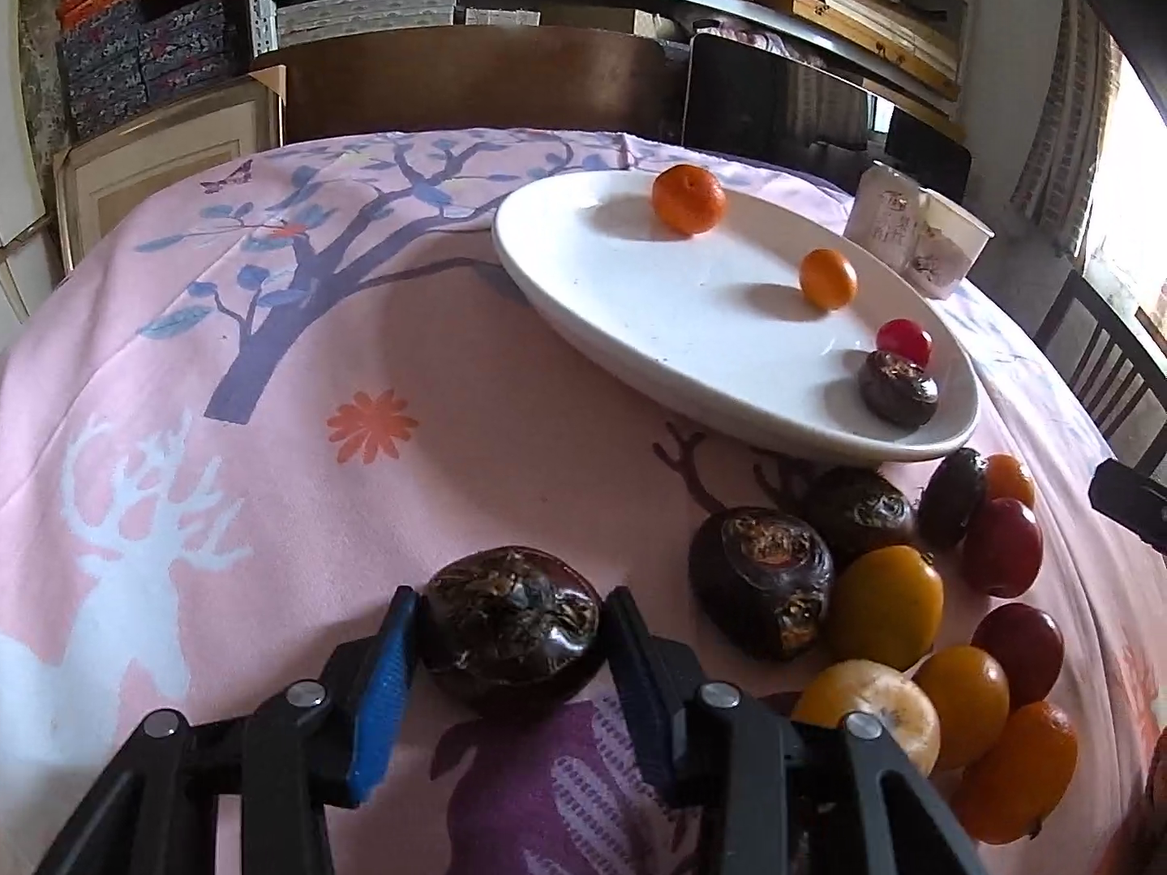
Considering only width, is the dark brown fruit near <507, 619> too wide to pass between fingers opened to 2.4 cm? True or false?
true

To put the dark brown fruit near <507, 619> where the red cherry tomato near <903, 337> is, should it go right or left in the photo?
right

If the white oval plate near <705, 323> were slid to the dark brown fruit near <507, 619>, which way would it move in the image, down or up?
down

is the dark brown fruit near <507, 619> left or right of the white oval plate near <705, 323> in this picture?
left

